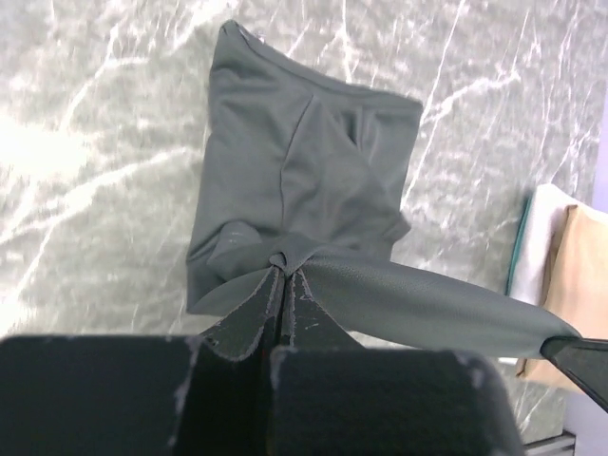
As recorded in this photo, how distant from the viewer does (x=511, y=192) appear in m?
0.494

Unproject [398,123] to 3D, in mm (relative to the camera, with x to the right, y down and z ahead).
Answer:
(100, -113, 388)

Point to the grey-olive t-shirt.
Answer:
(304,172)

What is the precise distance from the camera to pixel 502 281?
493 mm

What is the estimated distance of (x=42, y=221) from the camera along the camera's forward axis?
24.4cm

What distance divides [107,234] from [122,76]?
0.113 meters

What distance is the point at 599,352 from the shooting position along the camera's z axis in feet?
0.724

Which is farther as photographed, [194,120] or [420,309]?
[194,120]

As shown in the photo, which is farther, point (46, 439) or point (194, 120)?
point (194, 120)

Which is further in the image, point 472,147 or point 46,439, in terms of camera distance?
point 472,147

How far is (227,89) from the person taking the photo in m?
0.299

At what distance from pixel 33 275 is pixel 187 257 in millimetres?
100

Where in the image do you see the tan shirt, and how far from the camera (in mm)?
(579, 285), 460 mm

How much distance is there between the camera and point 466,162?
0.446m

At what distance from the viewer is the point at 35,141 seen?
0.786 ft

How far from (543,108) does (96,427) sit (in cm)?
63.8

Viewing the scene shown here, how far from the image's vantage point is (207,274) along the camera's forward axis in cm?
28.5

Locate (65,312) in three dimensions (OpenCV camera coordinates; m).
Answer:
(-0.163, 0.056, 0.253)

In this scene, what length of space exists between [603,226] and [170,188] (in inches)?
21.09
